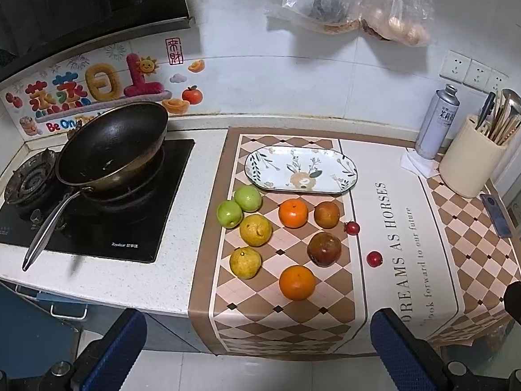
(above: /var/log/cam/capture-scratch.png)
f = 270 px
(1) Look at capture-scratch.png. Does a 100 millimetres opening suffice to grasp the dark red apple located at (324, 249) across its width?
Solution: Yes.
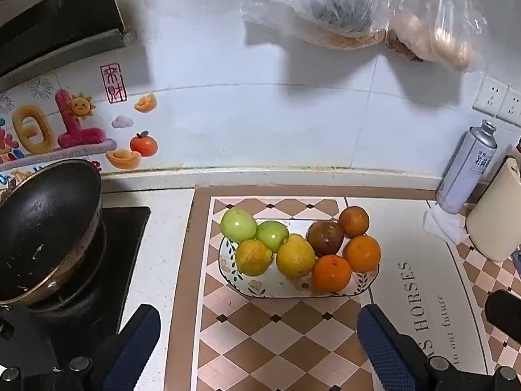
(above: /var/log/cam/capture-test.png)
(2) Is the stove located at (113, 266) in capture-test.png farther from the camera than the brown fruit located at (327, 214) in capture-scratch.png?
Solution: No.
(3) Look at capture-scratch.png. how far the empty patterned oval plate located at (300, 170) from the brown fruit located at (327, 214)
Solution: 172 millimetres.
